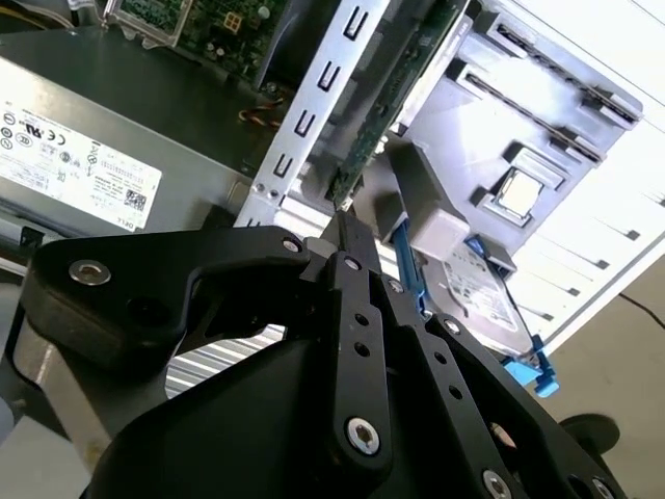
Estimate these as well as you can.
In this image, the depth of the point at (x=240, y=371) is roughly 0.07 m.
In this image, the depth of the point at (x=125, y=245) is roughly 0.08 m.
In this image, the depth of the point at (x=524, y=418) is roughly 0.09 m.
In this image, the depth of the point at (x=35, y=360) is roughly 0.07 m.
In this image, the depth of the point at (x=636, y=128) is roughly 0.35 m.
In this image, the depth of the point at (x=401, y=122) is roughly 0.27 m.
